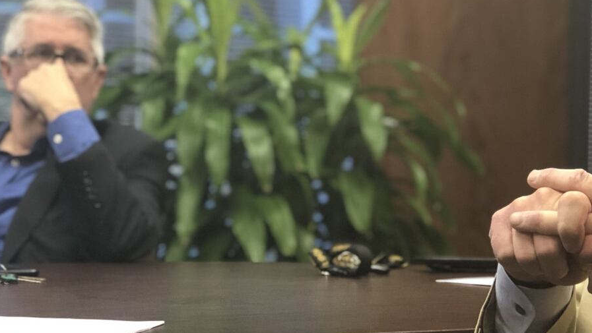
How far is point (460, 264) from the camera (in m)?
2.387
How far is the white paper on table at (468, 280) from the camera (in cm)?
213.5
